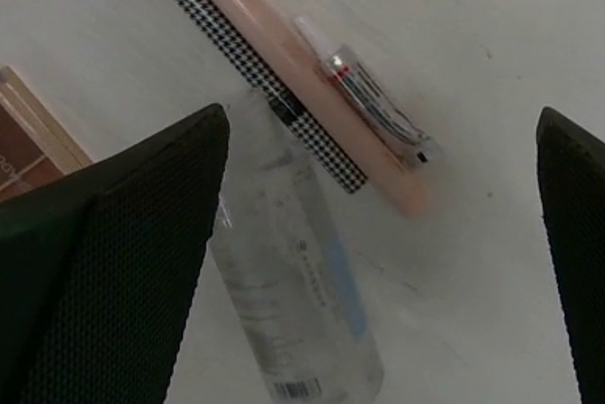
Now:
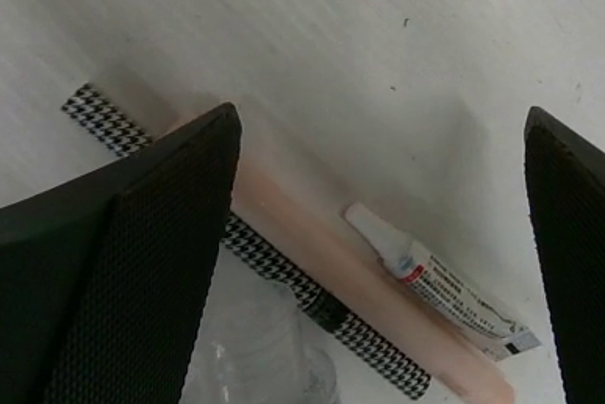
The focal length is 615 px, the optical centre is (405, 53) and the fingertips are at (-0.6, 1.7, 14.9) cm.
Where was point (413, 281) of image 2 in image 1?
[340, 78]
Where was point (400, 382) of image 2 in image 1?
[342, 176]
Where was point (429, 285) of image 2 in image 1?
[351, 84]
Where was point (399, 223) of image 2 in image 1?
[334, 36]
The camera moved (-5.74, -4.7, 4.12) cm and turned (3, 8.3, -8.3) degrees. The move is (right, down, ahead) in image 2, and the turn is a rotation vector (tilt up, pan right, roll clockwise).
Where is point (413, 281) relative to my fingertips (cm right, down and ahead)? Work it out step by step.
Same point in image 1: (340, 78)
Lens distortion: small
Without the rotation = (340, 78) rotated by (-3, -8.3, 8.3) degrees = (242, 95)
Disparity in y = 95 − 281 = -186 px
Pixels from centre = 95 − 53 = 42 px
Depth = (focal length × move down − pixels from centre × move ahead) / disparity = (615 × (-4.7) − 42 × 4.12) / (-186) = (-2890.5 − 173.04) / (-186) = -3063.54 / (-186) = 16.5 cm
Right of the camera = (x − centre x) × depth / focal length = (413 − 405) × 16.5 / 615 = 0.2 cm
Down from the camera = (y − centre y) × depth / focal length = (281 − 53) × 16.5 / 615 = 6.1 cm
From the fingertips = (right, down, depth) − fingertips = (0.2, 6.1, 16.5) − (-0.6, 1.7, 14.9) = (0.8, 4.4, 1.6) cm
Between the fingers? no
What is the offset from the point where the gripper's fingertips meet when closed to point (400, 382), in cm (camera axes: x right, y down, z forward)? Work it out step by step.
Same point in image 1: (342, 176)
Lens distortion: small
Without the rotation = (342, 176) rotated by (-3, -8.3, 8.3) degrees = (229, 196)
Disparity in y = 196 − 382 = -186 px
Pixels from centre = 196 − 53 = 143 px
Depth = (focal length × move down − pixels from centre × move ahead) / disparity = (615 × (-4.7) − 143 × 4.12) / (-186) = (-2890.5 − 589.16) / (-186) = -3479.66 / (-186) = 18.7 cm
Right of the camera = (x − centre x) × depth / focal length = (400 − 405) × 18.7 / 615 = -0.2 cm
Down from the camera = (y − centre y) × depth / focal length = (382 − 53) × 18.7 / 615 = 10.0 cm
From the fingertips = (right, down, depth) − fingertips = (-0.2, 10.0, 18.7) − (-0.6, 1.7, 14.9) = (0.4, 8.3, 3.8) cm
Between the fingers? no
